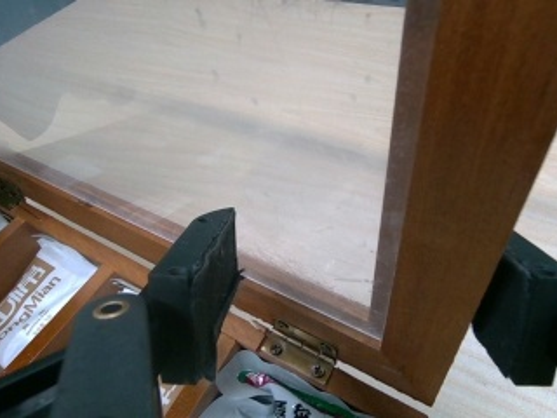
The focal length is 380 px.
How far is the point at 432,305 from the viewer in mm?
70

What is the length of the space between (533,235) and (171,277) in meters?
0.188

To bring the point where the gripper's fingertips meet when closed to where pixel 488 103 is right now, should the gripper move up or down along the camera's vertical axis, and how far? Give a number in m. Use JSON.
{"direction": "up", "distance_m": 0.020}

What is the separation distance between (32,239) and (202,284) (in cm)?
15.5

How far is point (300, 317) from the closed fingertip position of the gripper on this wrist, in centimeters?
2.9

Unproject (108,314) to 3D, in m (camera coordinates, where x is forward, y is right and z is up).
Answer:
(0.065, -0.028, -0.018)

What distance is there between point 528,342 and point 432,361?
2.1 centimetres

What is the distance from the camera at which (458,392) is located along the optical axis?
149 millimetres

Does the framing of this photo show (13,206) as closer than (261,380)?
No

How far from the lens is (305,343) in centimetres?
12.4

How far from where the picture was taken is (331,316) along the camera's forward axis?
0.106 meters

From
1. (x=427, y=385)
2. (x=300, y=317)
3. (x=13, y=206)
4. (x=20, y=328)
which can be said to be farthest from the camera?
(x=13, y=206)

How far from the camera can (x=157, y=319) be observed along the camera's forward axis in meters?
0.070

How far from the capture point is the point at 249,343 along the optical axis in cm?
12.6

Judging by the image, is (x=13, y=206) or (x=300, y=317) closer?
(x=300, y=317)

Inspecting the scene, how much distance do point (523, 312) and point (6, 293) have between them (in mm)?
210

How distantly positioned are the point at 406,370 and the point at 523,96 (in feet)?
0.233

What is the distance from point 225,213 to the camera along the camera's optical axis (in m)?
0.094

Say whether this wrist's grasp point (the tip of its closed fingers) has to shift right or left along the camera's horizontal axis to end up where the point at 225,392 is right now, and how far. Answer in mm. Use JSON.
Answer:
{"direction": "left", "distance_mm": 35}

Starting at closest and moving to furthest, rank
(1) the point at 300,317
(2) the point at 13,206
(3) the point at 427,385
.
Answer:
(3) the point at 427,385
(1) the point at 300,317
(2) the point at 13,206

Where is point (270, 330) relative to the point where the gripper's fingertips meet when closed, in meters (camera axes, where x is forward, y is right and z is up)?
(0.017, -0.020, -0.032)

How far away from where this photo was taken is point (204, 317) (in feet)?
0.247

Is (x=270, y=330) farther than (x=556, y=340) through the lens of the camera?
Yes

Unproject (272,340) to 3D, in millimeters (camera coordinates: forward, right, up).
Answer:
(126, -2, -44)

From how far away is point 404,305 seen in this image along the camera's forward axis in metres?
0.074

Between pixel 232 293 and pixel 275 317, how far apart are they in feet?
0.151

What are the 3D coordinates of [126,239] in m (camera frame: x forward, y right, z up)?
(0.164, -0.064, -0.013)
